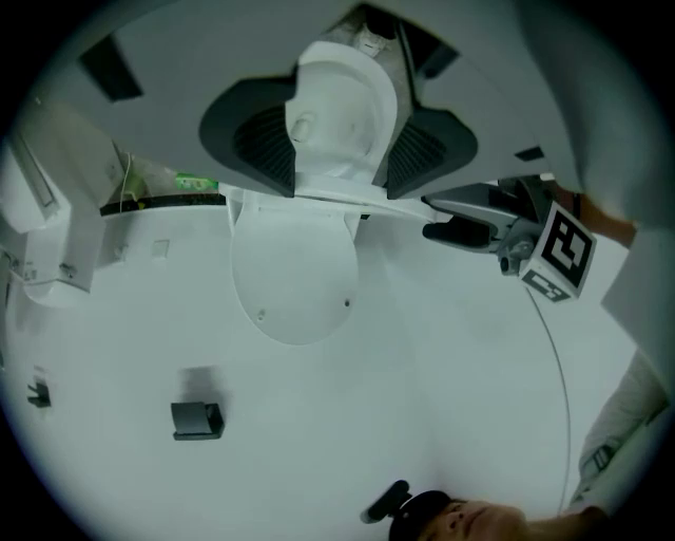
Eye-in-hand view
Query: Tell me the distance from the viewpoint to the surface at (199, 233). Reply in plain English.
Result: That's 0.609 meters.
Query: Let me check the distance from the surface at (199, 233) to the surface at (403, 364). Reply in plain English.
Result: I'd say 1.283 meters.
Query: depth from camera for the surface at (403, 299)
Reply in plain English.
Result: 0.958 meters, roughly.
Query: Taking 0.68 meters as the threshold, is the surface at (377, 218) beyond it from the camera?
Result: yes
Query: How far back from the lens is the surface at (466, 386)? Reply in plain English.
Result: 0.574 meters, roughly.
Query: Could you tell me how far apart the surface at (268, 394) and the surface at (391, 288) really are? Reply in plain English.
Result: Looks like 0.886 meters.
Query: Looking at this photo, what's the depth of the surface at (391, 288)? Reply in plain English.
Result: It's roughly 1.011 meters from the lens.
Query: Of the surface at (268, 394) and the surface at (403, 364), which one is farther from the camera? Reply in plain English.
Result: That would be the surface at (403, 364).
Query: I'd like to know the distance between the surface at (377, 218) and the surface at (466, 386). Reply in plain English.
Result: Straight line: 1.168 meters.
